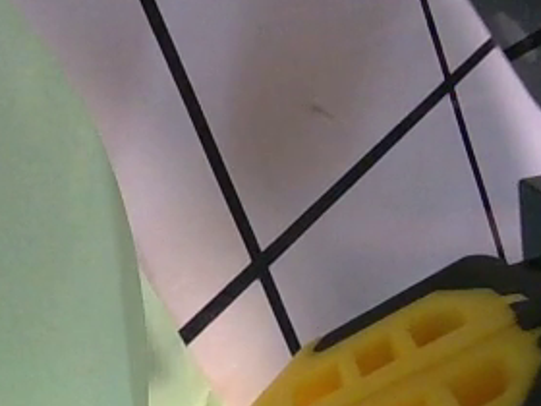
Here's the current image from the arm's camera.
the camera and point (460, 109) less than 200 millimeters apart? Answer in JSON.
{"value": false}
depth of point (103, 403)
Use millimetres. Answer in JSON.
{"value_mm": 138}
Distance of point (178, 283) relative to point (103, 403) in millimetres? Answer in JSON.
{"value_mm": 29}
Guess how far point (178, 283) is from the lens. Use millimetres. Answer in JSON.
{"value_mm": 154}
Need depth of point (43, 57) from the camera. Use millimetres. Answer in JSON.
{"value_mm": 132}
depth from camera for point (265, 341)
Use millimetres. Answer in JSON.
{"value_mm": 174}
